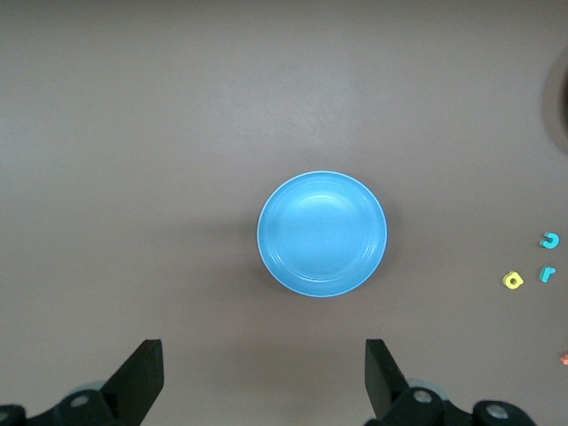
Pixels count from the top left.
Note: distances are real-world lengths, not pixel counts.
**Question:** distance point (x=502, y=84) and point (x=545, y=321)
**Answer:** 0.391 m.

**Question:** I'd like the distance from the camera to point (x=502, y=84).
**Answer:** 0.508 m.

**Question:** So how far away from us is point (x=86, y=130) in this picture?
**Answer:** 0.530 m.

**Question:** Where along the depth axis is point (x=103, y=361), counting from the camera?
**Answer:** 0.590 m.

**Question:** How far into the scene is point (x=441, y=152), counting from the camera?
**Answer:** 0.525 m.

